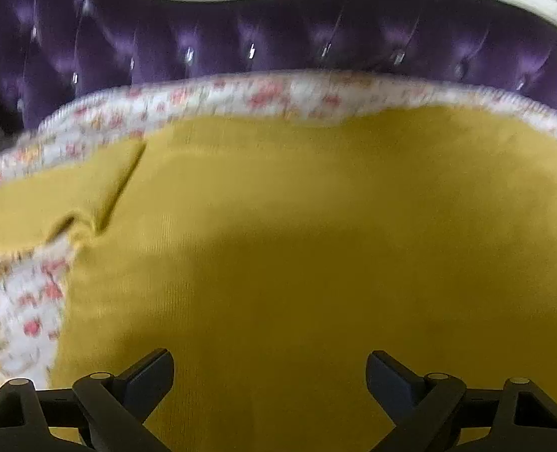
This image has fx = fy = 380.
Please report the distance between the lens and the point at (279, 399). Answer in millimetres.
153
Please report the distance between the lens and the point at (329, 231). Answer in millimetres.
239
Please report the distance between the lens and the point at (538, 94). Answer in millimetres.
410
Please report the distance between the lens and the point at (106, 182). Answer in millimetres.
286
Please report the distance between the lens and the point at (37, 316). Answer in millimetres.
196
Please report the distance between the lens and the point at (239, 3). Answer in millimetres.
450
